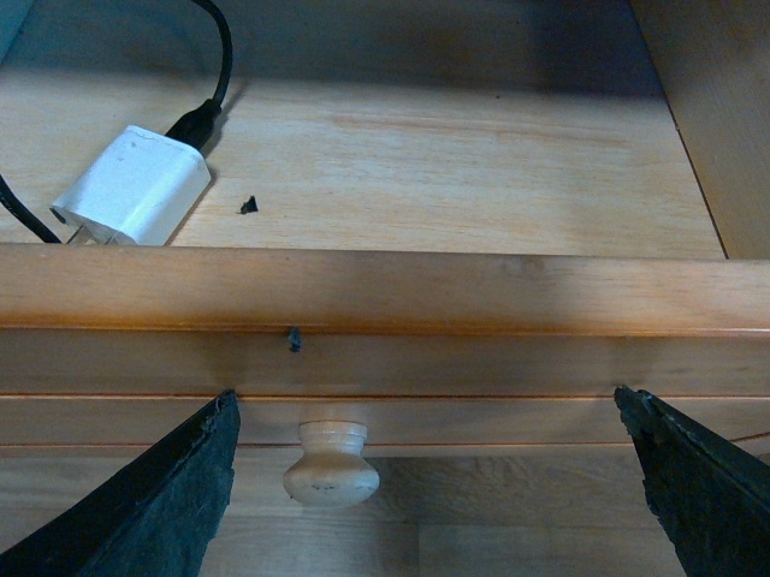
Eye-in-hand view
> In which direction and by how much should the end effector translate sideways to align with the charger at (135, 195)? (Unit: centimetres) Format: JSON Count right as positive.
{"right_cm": -10.0}
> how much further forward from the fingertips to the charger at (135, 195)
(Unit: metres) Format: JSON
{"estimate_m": 0.093}
